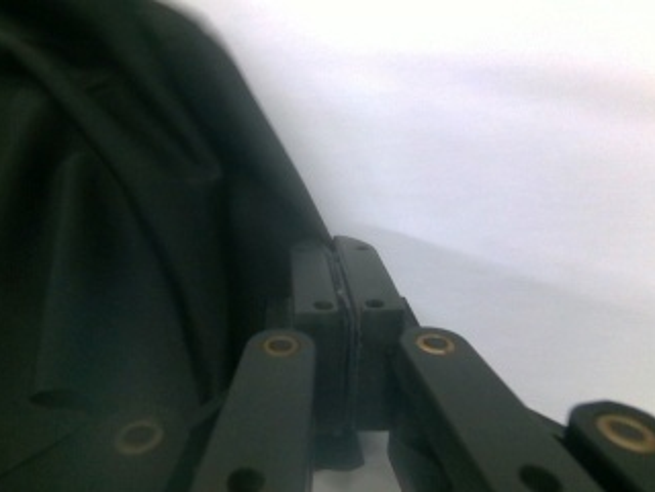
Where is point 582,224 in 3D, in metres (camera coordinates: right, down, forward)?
(0.073, -0.006, 0.135)

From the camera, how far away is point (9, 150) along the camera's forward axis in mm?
156

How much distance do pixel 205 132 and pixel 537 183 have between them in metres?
0.109

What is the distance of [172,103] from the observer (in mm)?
157

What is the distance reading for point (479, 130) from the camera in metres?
0.145

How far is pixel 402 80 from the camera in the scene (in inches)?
6.01

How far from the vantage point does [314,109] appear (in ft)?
0.519

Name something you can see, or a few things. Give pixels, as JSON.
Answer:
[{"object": "cloth", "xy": [41, 255]}]

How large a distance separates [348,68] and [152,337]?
0.112 metres

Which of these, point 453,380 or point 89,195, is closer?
point 453,380

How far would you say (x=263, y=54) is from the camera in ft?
0.540

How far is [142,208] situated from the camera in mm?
144

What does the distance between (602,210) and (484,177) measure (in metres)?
0.033

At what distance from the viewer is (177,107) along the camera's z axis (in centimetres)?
15.6

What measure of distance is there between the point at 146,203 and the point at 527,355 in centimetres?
12.7

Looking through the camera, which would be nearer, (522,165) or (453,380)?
(453,380)

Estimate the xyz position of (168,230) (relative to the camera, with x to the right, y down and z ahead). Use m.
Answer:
(-0.052, -0.005, 0.142)
